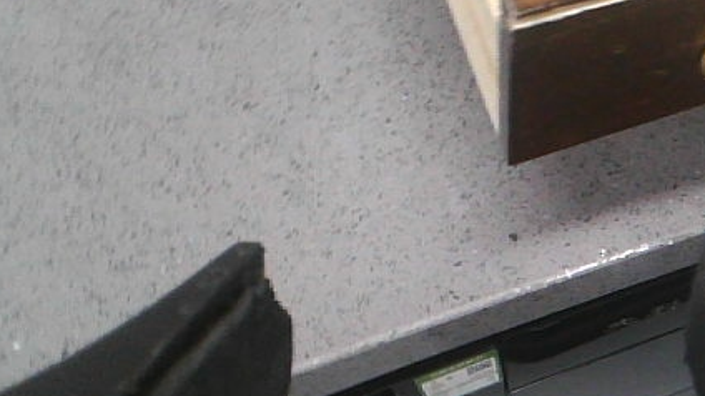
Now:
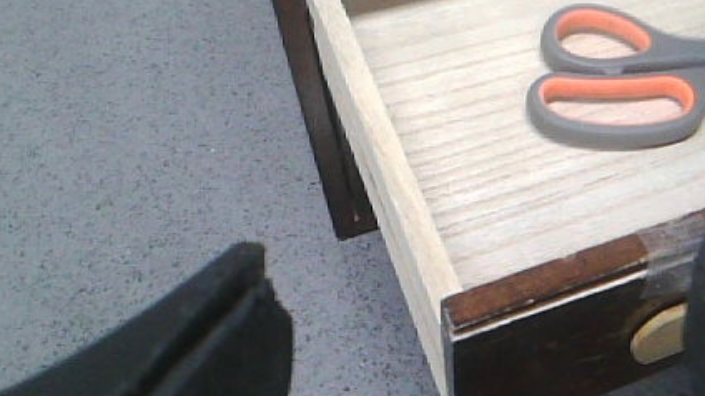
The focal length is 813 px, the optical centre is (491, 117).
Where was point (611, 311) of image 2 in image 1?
[688, 14]
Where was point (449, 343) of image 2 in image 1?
[508, 34]
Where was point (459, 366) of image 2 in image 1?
[518, 61]
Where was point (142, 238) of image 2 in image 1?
out of view
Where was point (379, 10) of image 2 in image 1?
out of view
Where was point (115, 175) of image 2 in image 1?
out of view
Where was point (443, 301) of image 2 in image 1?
out of view
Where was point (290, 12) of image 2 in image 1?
out of view
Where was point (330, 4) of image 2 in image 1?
out of view
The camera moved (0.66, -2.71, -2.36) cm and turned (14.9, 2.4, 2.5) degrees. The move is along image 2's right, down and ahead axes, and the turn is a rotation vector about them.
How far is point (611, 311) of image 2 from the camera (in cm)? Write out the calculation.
Match in image 1: (688, 14)
Lens distortion: small
Corrected for the turn = (688, 14) rotated by (-14.9, -2.4, -2.5) degrees = (652, 219)
Disparity in y = 219 - 311 = -92 px
Pixels from centre = 219 - 117 = 102 px
Depth = (focal length · move down - pixels from centre · move ahead) / disparity = (813 · (-2.71) - 102 · (-2.36)) / (-92) = (-2203.23 - (-240.72)) / (-92) = -1962.51 / (-92) = 21.3 cm
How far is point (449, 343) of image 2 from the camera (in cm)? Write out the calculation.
Match in image 1: (508, 34)
Lens distortion: small
Corrected for the turn = (508, 34) rotated by (-14.9, -2.4, -2.5) degrees = (475, 247)
Disparity in y = 247 - 343 = -96 px
Pixels from centre = 247 - 117 = 130 px
Depth = (focal length · move down - pixels from centre · move ahead) / disparity = (813 · (-2.71) - 130 · (-2.36)) / (-96) = (-2203.23 - (-306.8)) / (-96) = -1896.43 / (-96) = 19.8 cm
